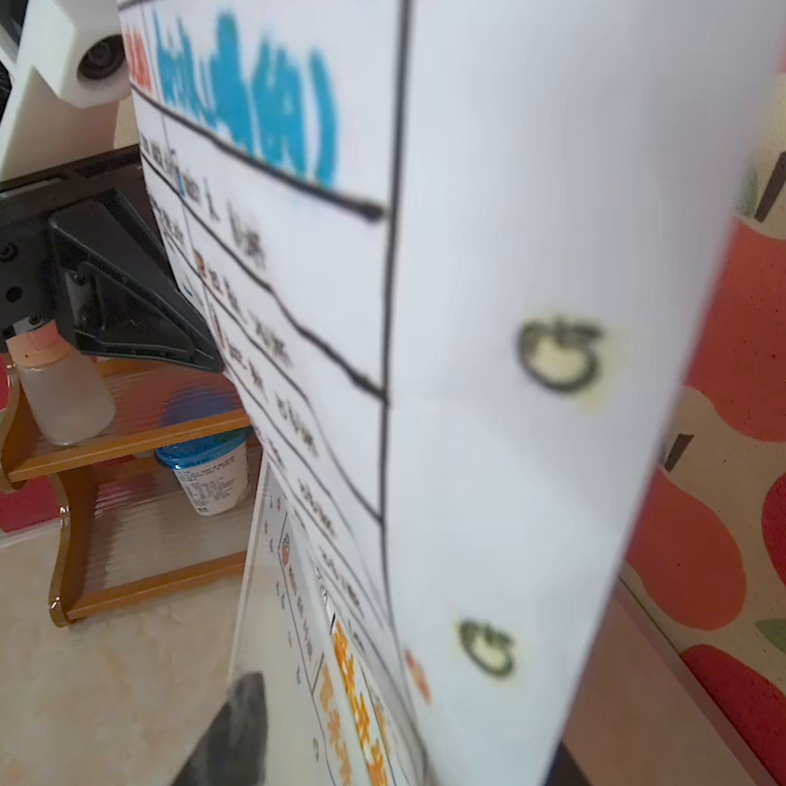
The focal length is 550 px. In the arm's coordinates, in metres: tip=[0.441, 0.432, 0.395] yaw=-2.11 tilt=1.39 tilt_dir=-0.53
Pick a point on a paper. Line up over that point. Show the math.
Paper: pixel (451, 113)
Going straight down, the gripper lands at: (374, 704)
Offset right in the image ≈ 0.009 m
Offset up in the image ≈ 0.000 m
Image right, in the arm's axes = (cos(yaw), sin(yaw)) = (cos(-2.11), sin(-2.11)) = (-0.513, -0.858)
Image up, in the arm's axes = (-sin(yaw), cos(yaw)) = (0.858, -0.513)
Move = offset right * image right + offset up * image up = 0.009 * (-0.513, -0.858) + 0.000 * (0.858, -0.513) = (-0.005, -0.008) m
Goal = tip + move = (0.441, 0.432) + (-0.005, -0.008) = (0.436, 0.424) m
Distance to move = sqrt((-0.005)^2 + (-0.008)^2) = 0.009 m
Lined up before moving (within 0.02 m)? 0.009 < 0.02, so yes
